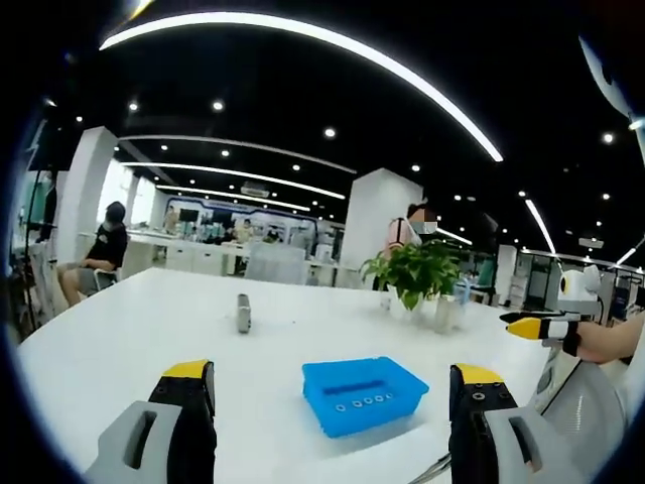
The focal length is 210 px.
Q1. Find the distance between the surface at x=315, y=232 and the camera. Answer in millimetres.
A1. About 5043mm from the camera.

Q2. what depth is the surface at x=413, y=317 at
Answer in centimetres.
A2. Depth: 81.6cm.

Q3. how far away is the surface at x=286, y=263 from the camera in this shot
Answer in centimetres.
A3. About 173.8cm.

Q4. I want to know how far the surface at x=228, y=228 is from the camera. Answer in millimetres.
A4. The surface at x=228, y=228 sits about 4731mm away.

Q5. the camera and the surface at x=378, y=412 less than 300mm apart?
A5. yes

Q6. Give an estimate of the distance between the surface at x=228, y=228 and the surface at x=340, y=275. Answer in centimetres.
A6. Estimated: 308.3cm.

